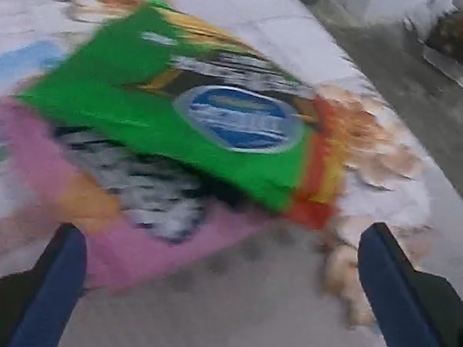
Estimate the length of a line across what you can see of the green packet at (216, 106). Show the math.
Real size ≈ 14.9 cm
Edges: (77, 49), (343, 159)
Size in pixels = √((343 - 77)² + (159 - 49)²) = 288 px
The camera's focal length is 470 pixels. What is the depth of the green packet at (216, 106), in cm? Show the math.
Distance from the camera = focal length × real size / size in pixels = 470 × 14.9 / 288 = 24.3 cm
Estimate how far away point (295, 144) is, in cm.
21.1
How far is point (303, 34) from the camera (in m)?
0.457
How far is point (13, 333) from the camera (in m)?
0.072
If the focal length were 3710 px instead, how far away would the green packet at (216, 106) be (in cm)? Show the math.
Distance from the camera = focal length × real size / size in pixels = 3710 × 14.9 / 288 = 191.9 cm
